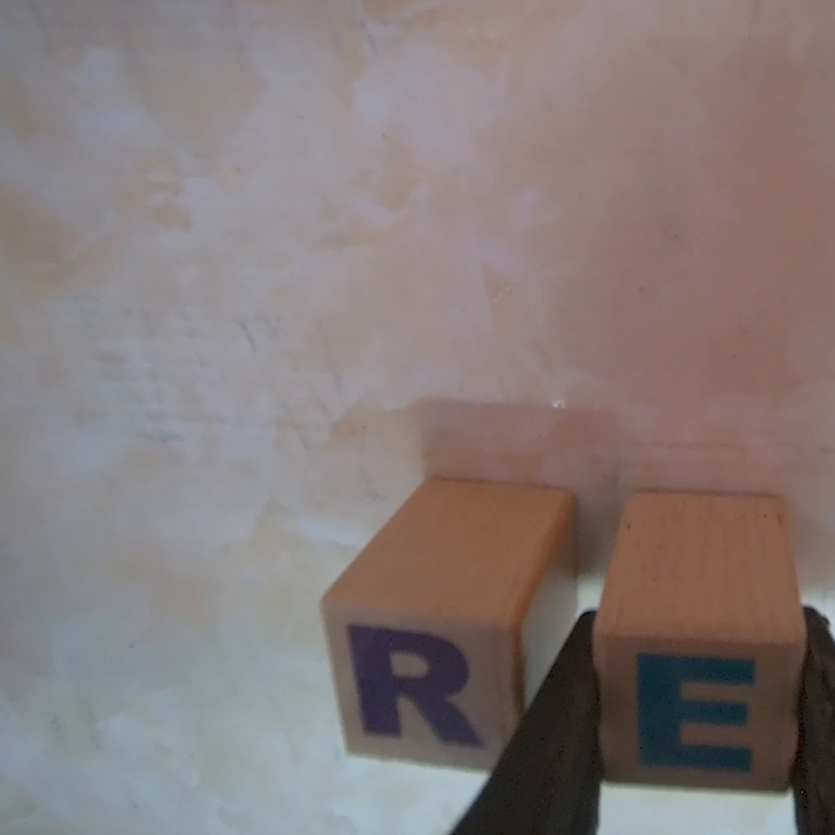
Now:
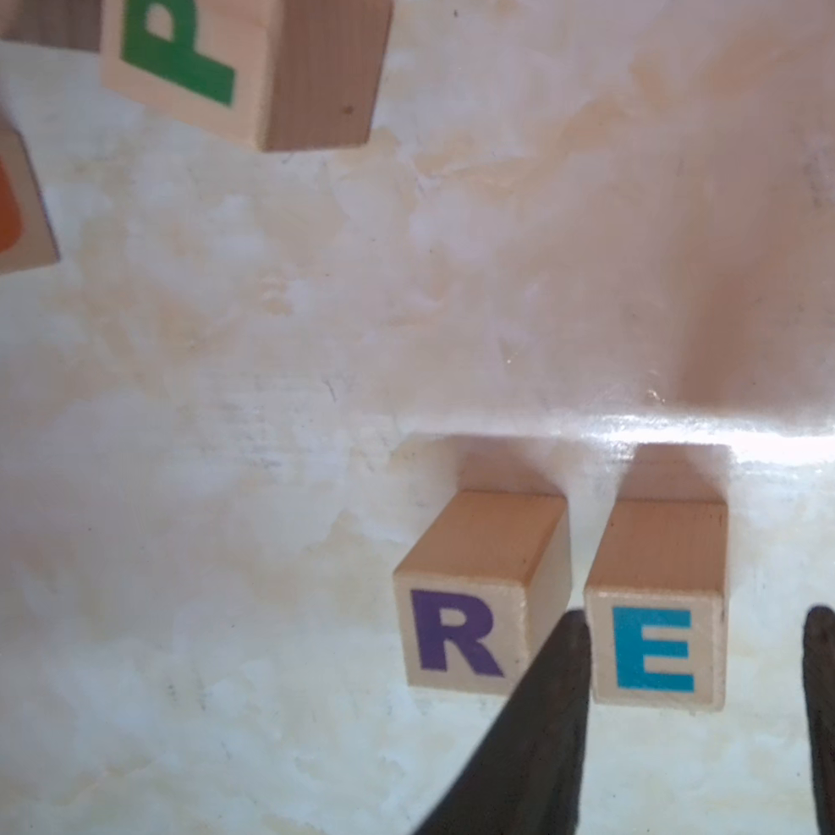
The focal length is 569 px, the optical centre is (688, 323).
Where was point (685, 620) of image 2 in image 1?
[746, 674]
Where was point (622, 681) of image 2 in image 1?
[647, 756]
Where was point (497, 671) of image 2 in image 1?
[473, 739]
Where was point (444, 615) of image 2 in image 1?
[397, 661]
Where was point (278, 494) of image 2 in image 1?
[183, 477]
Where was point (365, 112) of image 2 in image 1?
out of view
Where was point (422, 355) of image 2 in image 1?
[375, 290]
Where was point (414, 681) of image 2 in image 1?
[354, 748]
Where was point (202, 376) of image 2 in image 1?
[70, 313]
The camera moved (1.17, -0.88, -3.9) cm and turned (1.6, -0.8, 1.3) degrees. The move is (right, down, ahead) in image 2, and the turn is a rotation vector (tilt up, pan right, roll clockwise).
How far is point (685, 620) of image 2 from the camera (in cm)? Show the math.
Match in image 1: (746, 674)
Lens distortion: small, but non-square pixels can throw off triangulation
Depth ≈ 11.7 cm
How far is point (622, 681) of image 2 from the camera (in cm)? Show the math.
Match in image 1: (647, 756)
Lens distortion: small, but non-square pixels can throw off triangulation
Depth ≈ 12.3 cm
